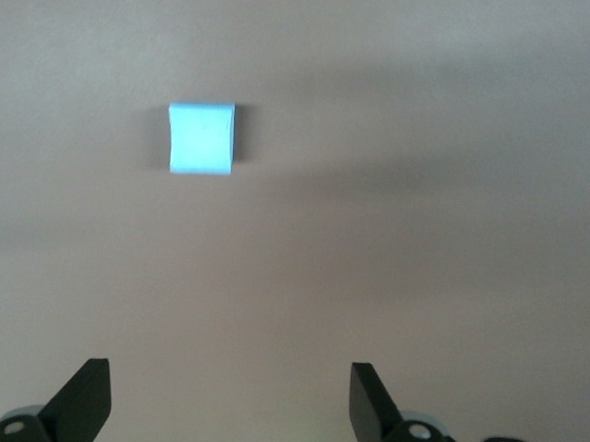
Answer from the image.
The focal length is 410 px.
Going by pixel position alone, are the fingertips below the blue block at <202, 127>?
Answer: Yes.
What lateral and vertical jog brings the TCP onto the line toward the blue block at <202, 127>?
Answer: Left 41mm, up 141mm.
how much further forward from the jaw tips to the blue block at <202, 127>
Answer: ~238mm.
